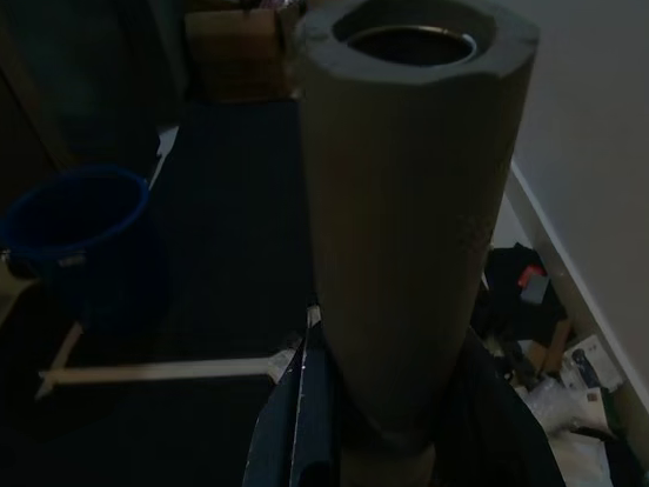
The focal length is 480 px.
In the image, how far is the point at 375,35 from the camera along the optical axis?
0.220 feet

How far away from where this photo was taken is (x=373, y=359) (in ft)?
0.23

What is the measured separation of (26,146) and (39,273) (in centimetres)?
33.0

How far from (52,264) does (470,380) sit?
3.024 ft

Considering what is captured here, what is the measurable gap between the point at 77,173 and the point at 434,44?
3.591ft

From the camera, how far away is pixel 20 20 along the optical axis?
0.94 meters

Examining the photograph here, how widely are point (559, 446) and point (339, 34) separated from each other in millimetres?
826

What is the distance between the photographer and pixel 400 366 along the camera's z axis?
70 mm

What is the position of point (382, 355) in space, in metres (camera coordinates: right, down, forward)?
(0.008, 0.016, 0.068)

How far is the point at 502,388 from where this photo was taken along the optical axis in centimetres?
8.0

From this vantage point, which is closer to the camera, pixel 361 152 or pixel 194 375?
pixel 361 152

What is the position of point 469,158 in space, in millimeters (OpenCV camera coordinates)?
(19, -11, 62)

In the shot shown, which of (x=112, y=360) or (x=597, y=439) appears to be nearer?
(x=597, y=439)

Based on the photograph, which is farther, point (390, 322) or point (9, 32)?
point (9, 32)

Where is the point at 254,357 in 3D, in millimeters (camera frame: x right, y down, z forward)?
(-136, 221, 949)

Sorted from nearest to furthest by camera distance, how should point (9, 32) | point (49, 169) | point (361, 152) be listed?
point (361, 152)
point (9, 32)
point (49, 169)

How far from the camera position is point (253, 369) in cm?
92.7

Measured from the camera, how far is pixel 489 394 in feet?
0.25

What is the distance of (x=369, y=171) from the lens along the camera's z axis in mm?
61

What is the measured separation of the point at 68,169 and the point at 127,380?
49.5cm

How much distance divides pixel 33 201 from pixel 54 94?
0.776 feet

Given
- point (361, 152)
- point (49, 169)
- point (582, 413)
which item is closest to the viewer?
point (361, 152)

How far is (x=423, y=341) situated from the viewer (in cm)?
6.7
